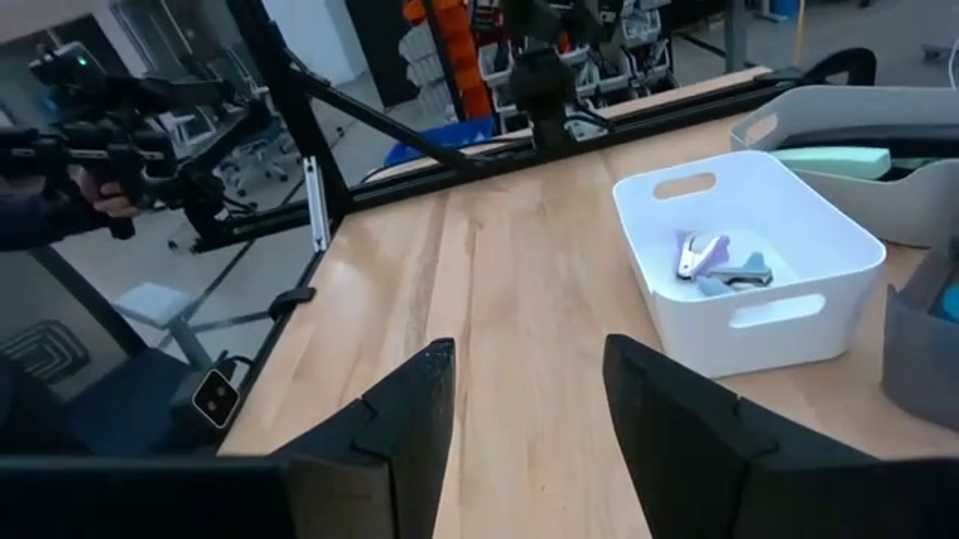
What's the horizontal offset of the small stapler removers seen at x=714, y=256 from the tool tip in this view in cm?

About 20.6 cm to the right.

In the direction the gripper is pointing, how far off is the small stapler removers seen at x=714, y=256 in cm?

33.0 cm along the approach axis.

